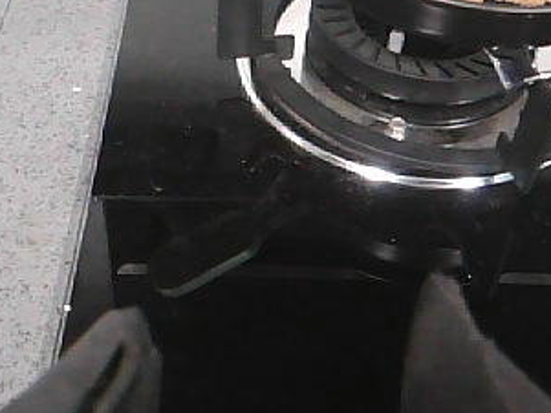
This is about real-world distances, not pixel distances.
Straight-line distance, point column 280, row 209 to point column 211, row 17?
approx. 14.2 cm
in the picture how much farther away point column 211, row 17 is than point column 200, row 311
approx. 13.0 cm
What's the camera depth reading for point column 280, row 209?
approx. 37.7 cm
Looking at this photo, would you say point column 72, row 119 is nearer to the camera than point column 528, row 276?
no
Checking: how far is point column 72, row 119 from point column 200, row 311?
approx. 12.6 cm
If I'm looking through this camera, how far away is point column 77, row 116?
approx. 41.6 cm
what depth is point column 83, row 88 at
approx. 43.0 cm
